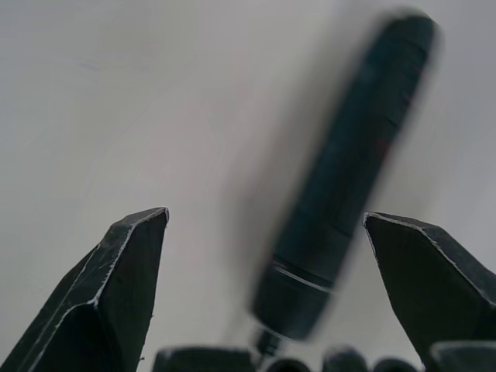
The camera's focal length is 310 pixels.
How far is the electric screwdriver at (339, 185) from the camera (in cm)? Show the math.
Physical size ≈ 2.8 cm
Opposite edges: (309, 172), (367, 197)
Size in the image = √((367 − 309)² + (197 − 172)²) = 63 px
Depth = focal length × physical size / size in the image = 310 × 2.8 / 63 = 13.8 cm
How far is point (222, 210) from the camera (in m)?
0.157
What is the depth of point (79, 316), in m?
0.057
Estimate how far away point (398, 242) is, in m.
0.084
